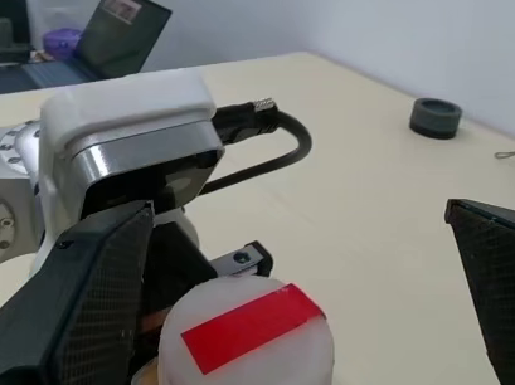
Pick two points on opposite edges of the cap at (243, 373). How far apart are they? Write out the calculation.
Real size: about 3.7 cm
Opposite edges: (159, 373), (331, 373)
Apparent size = 331 - 159 = 172 px
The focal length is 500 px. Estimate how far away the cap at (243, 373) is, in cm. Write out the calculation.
Depth = focal length * real size / apparent size = 500 * 3.7 / 172 = 10.8 cm
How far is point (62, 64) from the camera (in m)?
1.21
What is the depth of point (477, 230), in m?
0.09
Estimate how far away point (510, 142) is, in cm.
68.1
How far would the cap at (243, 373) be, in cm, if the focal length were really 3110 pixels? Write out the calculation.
Depth = focal length * real size / apparent size = 3110 * 3.7 / 172 = 66.9 cm
